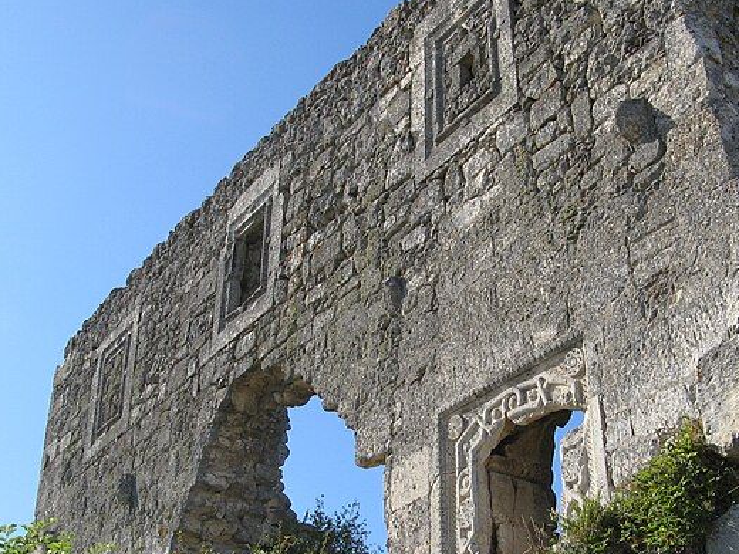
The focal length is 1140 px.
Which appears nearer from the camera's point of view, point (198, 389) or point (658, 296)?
point (658, 296)

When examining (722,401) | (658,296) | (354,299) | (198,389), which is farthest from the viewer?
(198,389)

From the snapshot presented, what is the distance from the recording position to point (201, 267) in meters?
10.7

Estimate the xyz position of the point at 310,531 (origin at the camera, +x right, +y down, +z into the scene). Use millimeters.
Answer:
(-596, 2574, 11411)

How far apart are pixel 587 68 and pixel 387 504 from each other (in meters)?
2.85

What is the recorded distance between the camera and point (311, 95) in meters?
9.81

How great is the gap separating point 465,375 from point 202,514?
3.53 m

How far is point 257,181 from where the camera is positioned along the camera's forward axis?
1020 cm

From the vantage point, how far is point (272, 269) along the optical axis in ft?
30.4

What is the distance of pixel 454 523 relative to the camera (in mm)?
6348

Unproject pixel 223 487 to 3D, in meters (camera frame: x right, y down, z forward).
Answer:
(-1.19, 1.73, 9.29)

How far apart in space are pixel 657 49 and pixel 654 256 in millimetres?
1271

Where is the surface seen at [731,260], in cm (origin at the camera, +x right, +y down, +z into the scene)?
(168, -8, 524)

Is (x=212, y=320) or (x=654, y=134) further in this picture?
(x=212, y=320)

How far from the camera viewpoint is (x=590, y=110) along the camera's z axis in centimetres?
653

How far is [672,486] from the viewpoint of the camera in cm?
465

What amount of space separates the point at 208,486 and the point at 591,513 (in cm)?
494

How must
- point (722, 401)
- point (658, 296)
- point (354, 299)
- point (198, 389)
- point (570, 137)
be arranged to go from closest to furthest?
1. point (722, 401)
2. point (658, 296)
3. point (570, 137)
4. point (354, 299)
5. point (198, 389)

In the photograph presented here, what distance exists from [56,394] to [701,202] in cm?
985

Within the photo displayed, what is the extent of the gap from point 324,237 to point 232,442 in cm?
194

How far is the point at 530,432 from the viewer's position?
654cm

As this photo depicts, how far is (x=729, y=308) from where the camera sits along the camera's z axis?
4830 millimetres

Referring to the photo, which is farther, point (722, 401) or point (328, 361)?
point (328, 361)
